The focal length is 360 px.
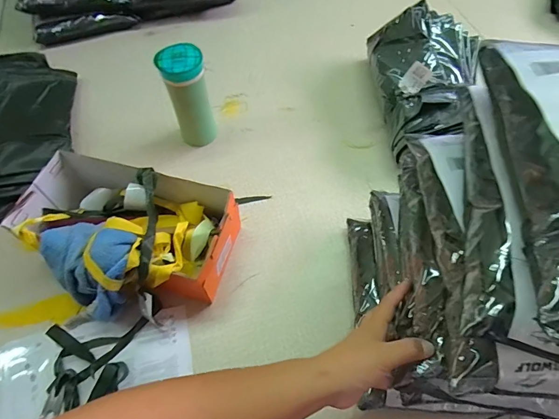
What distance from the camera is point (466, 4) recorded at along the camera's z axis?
3.485ft

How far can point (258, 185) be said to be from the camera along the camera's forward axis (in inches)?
27.12

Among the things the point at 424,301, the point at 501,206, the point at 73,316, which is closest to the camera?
the point at 501,206

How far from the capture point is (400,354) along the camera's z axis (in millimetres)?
342

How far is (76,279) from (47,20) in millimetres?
837

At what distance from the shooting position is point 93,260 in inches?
18.01

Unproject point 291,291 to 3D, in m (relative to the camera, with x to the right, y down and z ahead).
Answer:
(0.020, 0.133, 0.580)

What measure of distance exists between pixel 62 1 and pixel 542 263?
1164 millimetres

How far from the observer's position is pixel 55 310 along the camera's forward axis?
0.550 meters

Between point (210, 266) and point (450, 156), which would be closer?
point (450, 156)

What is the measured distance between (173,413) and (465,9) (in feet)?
4.079

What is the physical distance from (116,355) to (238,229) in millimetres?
263

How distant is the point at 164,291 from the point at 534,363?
0.469m

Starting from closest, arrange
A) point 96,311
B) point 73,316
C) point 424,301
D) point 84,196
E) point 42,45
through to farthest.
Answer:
1. point 424,301
2. point 96,311
3. point 73,316
4. point 84,196
5. point 42,45

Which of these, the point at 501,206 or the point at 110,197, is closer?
the point at 501,206

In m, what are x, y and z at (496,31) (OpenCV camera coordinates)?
(0.596, -0.490, 0.978)

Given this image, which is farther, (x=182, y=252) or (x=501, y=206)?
(x=182, y=252)

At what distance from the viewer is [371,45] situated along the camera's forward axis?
81.5 centimetres

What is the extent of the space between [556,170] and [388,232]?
26.6 centimetres

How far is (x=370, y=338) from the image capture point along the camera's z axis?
0.373 meters

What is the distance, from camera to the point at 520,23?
98.0cm

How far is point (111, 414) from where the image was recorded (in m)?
0.271

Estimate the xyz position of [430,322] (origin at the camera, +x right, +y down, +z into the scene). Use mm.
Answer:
(153, 114, 361)
